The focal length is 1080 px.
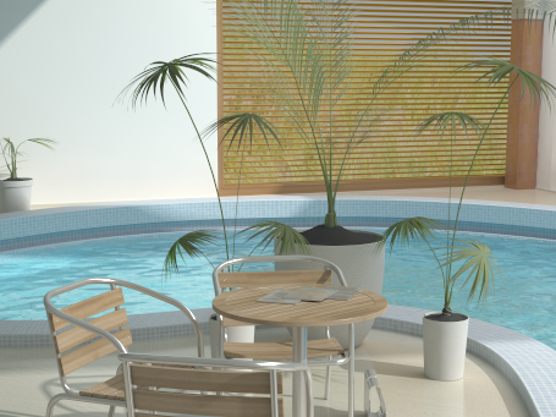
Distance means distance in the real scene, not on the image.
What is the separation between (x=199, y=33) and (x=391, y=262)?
4.02 meters

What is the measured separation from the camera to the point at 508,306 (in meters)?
8.58

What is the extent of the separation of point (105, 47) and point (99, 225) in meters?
2.14

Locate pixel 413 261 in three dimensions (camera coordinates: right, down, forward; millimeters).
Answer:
(1325, 515, 10538)

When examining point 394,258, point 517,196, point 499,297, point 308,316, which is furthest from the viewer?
point 517,196

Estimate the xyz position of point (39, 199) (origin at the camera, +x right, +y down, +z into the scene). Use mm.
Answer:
(-2709, -90, 12435)

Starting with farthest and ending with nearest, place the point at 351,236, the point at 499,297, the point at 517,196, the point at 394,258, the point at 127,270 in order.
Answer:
the point at 517,196
the point at 394,258
the point at 127,270
the point at 499,297
the point at 351,236

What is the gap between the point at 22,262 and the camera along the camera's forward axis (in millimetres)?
10424

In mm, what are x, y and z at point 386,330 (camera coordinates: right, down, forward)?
(682, 767, 6746)

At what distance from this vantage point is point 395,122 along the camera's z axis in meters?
20.1

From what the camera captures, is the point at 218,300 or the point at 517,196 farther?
the point at 517,196

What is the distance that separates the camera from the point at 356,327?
620 centimetres

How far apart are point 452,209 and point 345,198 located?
125 centimetres

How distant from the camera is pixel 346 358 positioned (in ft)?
15.8

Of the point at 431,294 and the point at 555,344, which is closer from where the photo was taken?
the point at 555,344

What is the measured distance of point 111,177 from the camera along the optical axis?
12686mm

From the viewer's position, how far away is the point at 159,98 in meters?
12.8

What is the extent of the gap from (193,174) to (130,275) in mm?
3413

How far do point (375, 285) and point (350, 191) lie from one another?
25.4ft

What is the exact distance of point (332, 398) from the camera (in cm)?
539

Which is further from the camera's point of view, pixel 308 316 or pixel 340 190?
pixel 340 190

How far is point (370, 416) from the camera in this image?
5.08 m

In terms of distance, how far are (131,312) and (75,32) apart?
4.99 m
